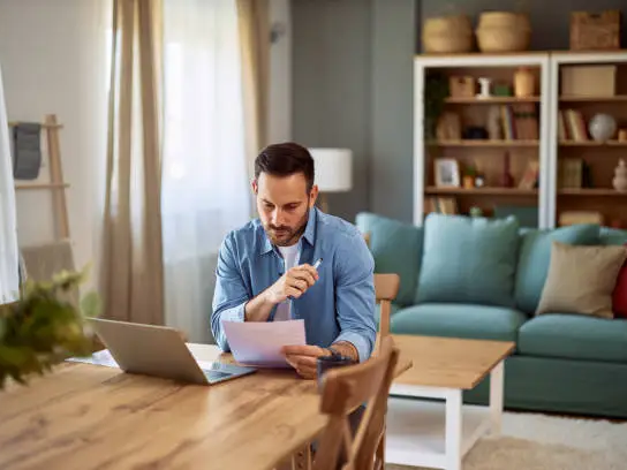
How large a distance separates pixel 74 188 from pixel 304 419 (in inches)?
126

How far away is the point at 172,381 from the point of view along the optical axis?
2.43 m

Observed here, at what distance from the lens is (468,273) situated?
18.3ft

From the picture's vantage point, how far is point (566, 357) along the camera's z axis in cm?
504

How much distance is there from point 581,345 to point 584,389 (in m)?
0.22

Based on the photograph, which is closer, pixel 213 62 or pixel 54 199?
pixel 54 199

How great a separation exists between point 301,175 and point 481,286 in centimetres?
301

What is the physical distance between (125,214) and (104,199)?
130 mm

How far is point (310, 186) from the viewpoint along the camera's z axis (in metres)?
2.79

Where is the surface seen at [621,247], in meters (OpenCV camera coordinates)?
(1.60, 0.06, 5.26)

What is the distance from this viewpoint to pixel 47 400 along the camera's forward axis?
2.27 meters

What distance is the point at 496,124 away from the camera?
7.42 meters

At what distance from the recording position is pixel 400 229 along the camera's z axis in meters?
5.85

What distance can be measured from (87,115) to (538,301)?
258 cm

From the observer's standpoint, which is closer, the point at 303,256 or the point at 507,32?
the point at 303,256

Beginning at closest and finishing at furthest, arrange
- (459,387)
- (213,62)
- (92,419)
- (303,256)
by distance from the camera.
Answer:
(92,419), (303,256), (459,387), (213,62)

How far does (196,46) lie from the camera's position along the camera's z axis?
6.12 m

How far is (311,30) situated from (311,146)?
920 millimetres

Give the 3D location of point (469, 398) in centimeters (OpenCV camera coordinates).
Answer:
(79, 82, 509)

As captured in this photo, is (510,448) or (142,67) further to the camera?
(142,67)

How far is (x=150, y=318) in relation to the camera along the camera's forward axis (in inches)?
210

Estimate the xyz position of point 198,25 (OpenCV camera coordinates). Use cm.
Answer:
(-70, -127, 614)

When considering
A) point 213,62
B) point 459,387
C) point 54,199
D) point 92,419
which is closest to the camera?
point 92,419
